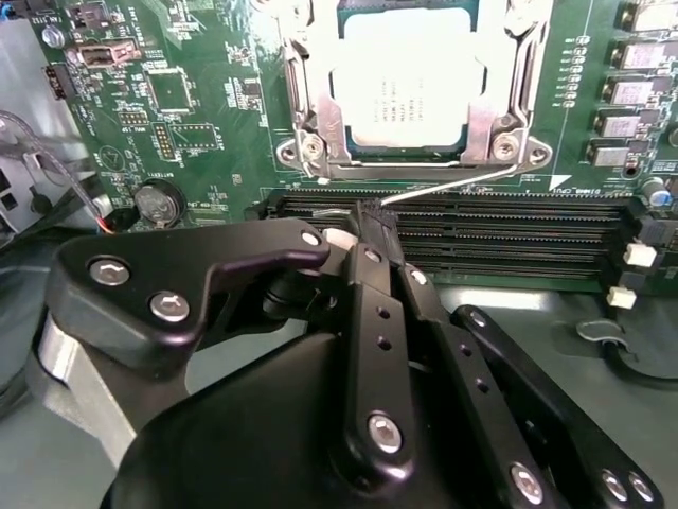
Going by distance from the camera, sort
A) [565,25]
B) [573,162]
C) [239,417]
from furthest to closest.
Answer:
[573,162] → [565,25] → [239,417]

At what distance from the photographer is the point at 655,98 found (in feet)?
0.430

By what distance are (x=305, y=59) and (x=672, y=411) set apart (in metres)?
0.171

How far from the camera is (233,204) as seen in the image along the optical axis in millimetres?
190

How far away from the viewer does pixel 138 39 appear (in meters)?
0.154

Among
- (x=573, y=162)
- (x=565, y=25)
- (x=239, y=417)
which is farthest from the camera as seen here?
(x=573, y=162)

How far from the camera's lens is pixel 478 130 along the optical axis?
14.3cm

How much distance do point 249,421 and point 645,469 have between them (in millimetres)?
129

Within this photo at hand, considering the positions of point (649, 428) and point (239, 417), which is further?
point (649, 428)

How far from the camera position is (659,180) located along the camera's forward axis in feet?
0.477

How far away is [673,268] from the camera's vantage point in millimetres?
165

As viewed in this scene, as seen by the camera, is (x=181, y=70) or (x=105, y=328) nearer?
(x=105, y=328)

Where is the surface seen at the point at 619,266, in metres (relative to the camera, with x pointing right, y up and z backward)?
(0.103, -0.006, -0.153)

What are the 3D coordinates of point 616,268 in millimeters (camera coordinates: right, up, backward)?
(104, -7, -155)

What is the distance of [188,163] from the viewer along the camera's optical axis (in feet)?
0.597

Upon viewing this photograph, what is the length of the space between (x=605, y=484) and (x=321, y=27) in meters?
0.139

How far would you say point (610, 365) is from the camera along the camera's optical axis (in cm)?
15.8

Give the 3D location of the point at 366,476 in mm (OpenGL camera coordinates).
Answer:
(4, -33, -61)

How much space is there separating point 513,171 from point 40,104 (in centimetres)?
21.2

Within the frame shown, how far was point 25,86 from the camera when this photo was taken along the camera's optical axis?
0.191 metres

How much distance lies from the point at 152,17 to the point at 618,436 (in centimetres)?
21.3

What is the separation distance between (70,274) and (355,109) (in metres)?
0.106

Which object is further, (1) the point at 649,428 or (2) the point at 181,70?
(2) the point at 181,70
